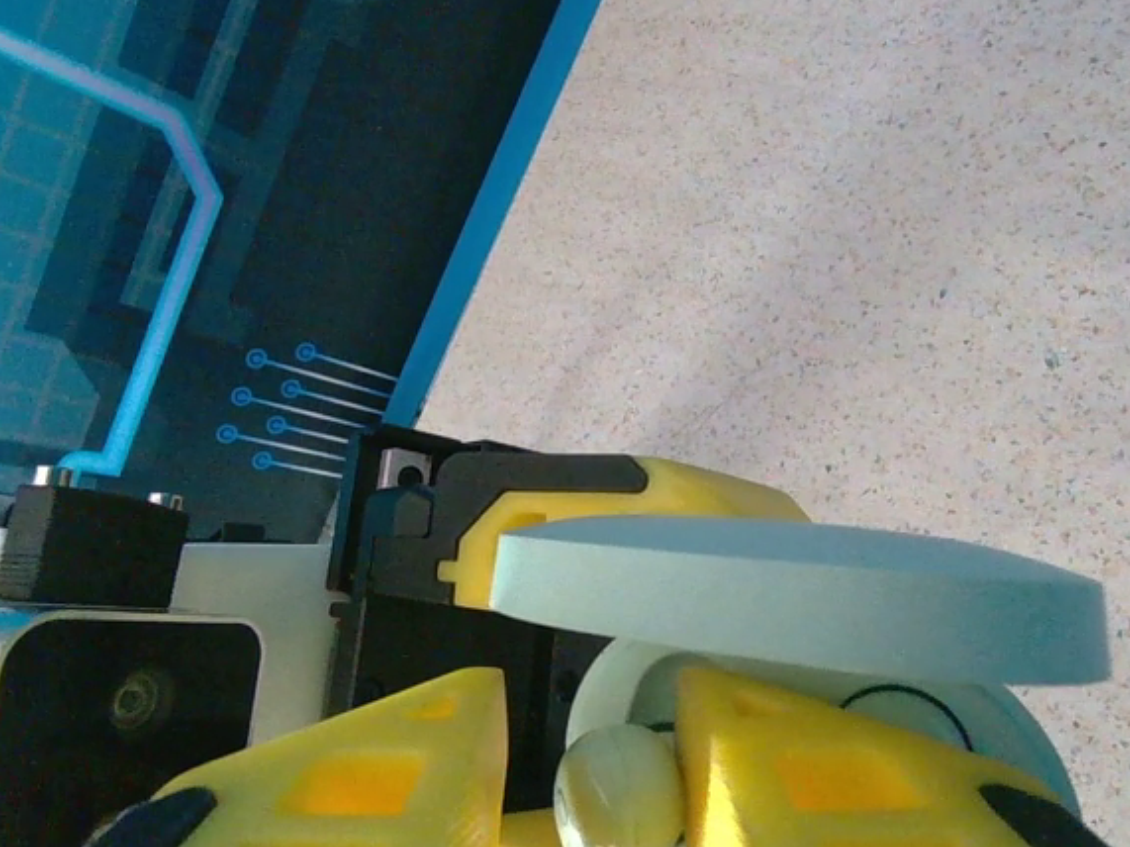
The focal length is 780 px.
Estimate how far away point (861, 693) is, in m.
0.09
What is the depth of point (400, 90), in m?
0.67
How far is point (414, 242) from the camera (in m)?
0.73
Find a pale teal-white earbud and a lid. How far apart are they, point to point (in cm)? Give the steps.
Pale teal-white earbud: pixel (616, 800), depth ~ 7.9 cm
Lid: pixel (794, 600), depth ~ 5.9 cm
Difference across the image ~ 2.8 cm
Depth difference = 7.9 - 5.9 = 2.0 cm
Total distance = sqrt(difference across the image**2 + depth difference**2) = sqrt(2.8**2 + 2.0**2) = 3.4 cm
